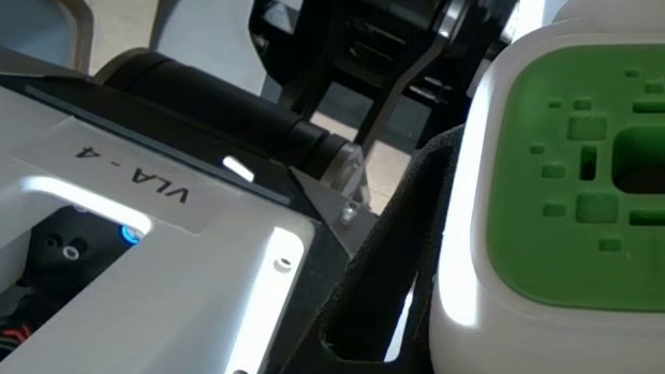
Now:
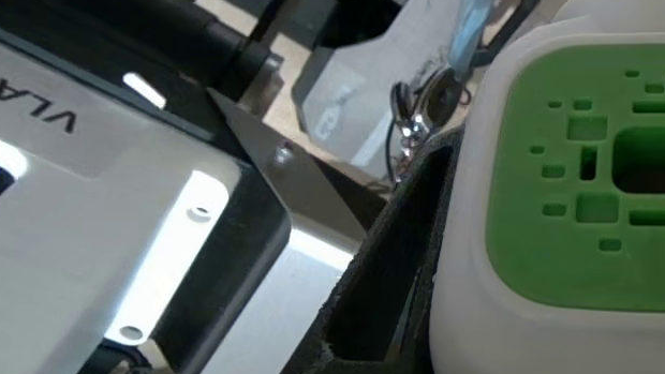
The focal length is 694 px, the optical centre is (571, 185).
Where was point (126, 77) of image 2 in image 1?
[225, 160]
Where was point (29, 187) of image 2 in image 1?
[150, 241]
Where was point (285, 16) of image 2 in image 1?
[382, 125]
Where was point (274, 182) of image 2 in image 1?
[340, 235]
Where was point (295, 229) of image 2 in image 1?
hidden
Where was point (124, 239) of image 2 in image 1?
[218, 277]
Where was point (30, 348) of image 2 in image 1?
[144, 350]
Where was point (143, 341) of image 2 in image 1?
out of view
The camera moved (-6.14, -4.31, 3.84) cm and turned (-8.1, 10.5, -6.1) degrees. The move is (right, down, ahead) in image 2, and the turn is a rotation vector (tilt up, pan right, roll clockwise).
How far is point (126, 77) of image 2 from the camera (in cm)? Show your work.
In image 1: (225, 160)
Lens distortion: small
Corrected for the turn = (225, 160) rotated by (8.1, -10.5, 6.1) degrees = (50, 2)
Shift in x = 50 - 126 = -76 px
Pixels from centre = 50 - 571 = -521 px
Depth = (focal length · move right - pixels from centre · move ahead) / shift = (694 · (-6.14) - (-521) · 3.84) / (-76) = (-4261.16 - (-2000.64)) / (-76) = -2260.52 / (-76) = 29.7 cm
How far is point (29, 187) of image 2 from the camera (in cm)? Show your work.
In image 1: (150, 241)
Lens distortion: too large to triangulate
Depth ≈ 25.3 cm
